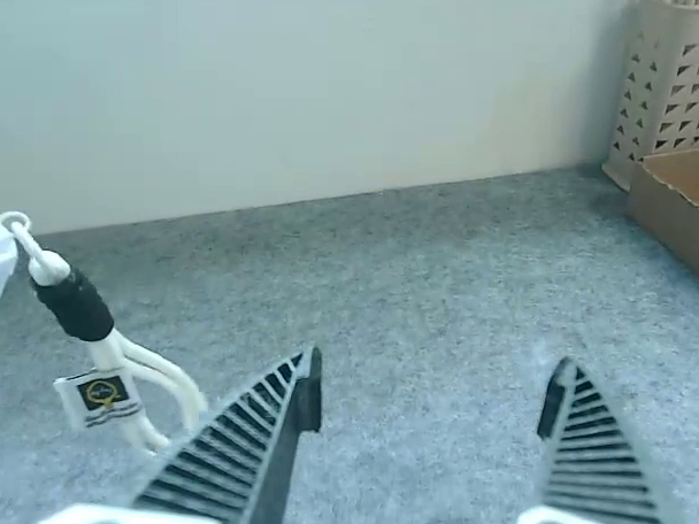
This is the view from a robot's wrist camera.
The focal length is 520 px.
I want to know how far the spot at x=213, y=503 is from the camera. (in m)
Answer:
~0.084 meters
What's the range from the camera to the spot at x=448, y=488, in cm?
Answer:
~25.7 centimeters
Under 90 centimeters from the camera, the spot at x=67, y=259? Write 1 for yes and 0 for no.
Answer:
1
